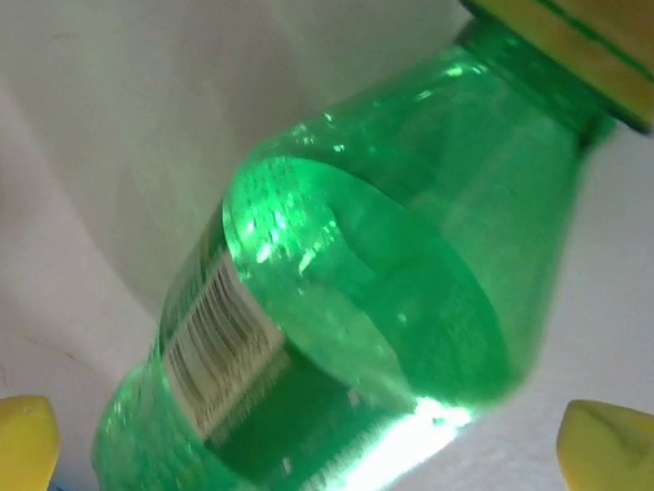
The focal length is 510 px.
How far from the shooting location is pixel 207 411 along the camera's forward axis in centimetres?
8.4

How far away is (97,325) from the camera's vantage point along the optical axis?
0.165 meters

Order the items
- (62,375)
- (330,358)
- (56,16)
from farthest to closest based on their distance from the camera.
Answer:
1. (62,375)
2. (56,16)
3. (330,358)

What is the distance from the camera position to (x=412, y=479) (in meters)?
0.170

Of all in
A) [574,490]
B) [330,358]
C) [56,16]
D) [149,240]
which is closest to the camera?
[330,358]

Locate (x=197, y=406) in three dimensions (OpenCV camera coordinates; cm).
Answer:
(-2.2, 2.7, 8.5)

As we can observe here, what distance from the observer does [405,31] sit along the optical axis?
0.102 meters

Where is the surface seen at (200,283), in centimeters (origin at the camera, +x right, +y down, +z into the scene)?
(-2.1, 0.6, 8.4)

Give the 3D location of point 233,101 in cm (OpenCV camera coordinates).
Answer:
(-2.2, -3.3, 11.6)

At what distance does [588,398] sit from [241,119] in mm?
116

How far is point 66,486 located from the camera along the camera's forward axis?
8.59 inches

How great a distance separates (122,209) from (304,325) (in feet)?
0.288

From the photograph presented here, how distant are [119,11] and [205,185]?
44mm

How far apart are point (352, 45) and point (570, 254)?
0.068 m

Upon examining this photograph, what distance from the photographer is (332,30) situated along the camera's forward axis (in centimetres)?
10.4

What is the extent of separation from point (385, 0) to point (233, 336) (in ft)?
0.231

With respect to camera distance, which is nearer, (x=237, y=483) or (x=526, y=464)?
(x=237, y=483)

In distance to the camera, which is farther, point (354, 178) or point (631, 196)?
point (631, 196)

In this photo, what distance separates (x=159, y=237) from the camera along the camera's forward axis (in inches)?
5.54

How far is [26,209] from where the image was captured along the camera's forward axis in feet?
0.478

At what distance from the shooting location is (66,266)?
15.4cm

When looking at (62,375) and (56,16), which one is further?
(62,375)

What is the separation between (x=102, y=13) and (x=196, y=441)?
0.094 meters
